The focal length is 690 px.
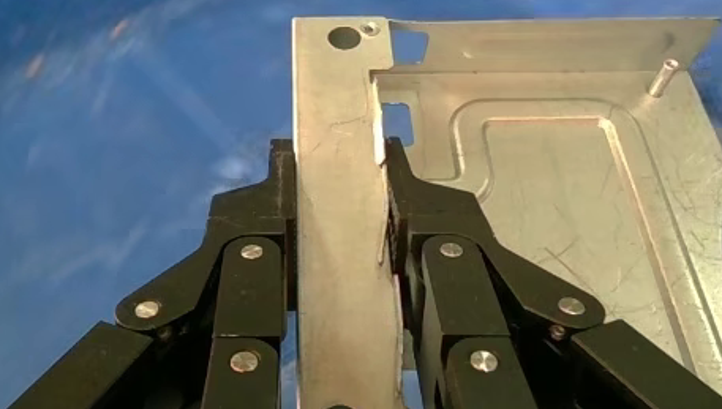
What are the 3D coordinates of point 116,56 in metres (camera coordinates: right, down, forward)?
(-0.134, -0.081, 0.360)

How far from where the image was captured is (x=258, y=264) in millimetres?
119

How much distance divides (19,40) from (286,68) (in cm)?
14.2

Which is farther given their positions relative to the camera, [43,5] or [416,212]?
[43,5]

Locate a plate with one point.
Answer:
(558, 171)

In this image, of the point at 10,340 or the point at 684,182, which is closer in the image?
the point at 684,182

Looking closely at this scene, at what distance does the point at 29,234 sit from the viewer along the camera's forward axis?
0.939 ft

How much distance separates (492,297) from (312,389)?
0.133 ft

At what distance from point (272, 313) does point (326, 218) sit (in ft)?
0.153

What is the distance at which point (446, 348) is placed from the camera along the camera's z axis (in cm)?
10.2

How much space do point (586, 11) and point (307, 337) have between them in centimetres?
30.4

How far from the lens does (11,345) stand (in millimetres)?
255

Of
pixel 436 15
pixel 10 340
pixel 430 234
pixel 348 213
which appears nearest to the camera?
pixel 430 234

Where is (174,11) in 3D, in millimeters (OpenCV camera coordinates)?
(-109, -113, 387)

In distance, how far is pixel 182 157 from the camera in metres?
0.317

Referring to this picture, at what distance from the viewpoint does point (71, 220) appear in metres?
0.292

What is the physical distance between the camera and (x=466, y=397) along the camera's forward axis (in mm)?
92

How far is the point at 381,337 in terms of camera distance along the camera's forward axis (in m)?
0.137
